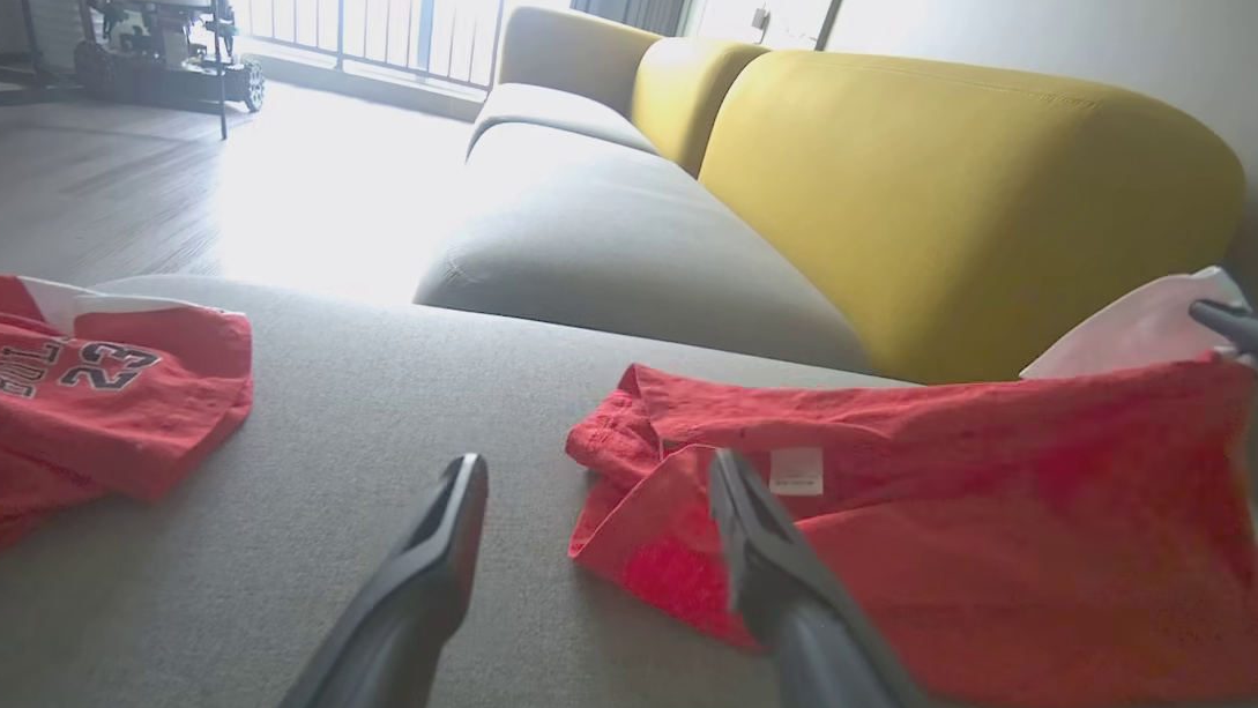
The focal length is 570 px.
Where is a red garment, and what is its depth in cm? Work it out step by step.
Pixel: (1028, 521)
Opposite edges: (948, 386), (951, 697)
Size in the image = sqrt((951 - 948)**2 + (697 - 386)**2) = 311 px
Physical size ~ 13.8 cm
Depth = focal length * physical size / size in the image = 570 * 13.8 / 311 = 25.3 cm
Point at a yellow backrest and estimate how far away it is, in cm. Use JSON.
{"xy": [977, 195], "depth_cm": 63.4}
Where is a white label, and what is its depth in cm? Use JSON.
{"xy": [797, 472], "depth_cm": 26.9}
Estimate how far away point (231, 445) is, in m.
0.265
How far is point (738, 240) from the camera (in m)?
0.903
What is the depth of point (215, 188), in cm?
156.4
